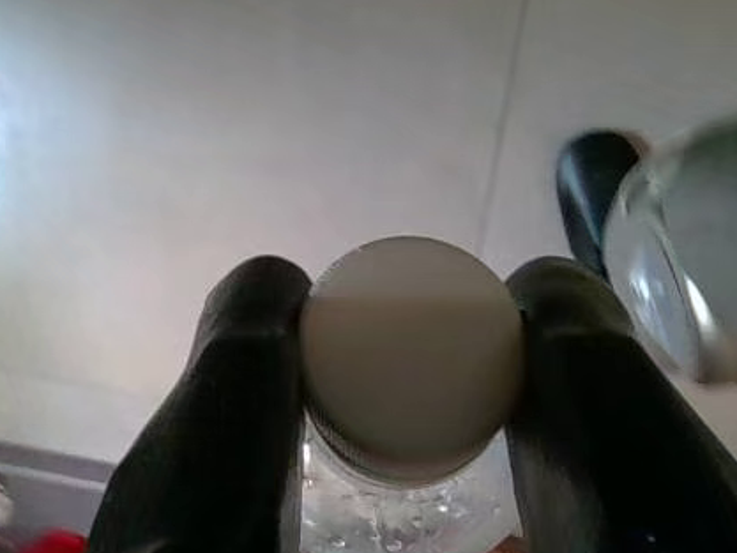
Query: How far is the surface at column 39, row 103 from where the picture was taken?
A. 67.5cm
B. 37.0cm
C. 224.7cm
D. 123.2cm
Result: A
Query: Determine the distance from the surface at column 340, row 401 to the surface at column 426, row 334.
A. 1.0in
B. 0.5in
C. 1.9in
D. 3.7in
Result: B
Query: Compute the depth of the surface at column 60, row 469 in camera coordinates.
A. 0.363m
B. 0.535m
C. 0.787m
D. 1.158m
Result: C
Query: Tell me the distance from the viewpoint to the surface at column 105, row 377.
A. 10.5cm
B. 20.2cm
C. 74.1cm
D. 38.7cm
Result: C
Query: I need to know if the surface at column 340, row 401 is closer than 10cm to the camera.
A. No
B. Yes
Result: B
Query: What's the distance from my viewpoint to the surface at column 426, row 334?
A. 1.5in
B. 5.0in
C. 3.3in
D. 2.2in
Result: C
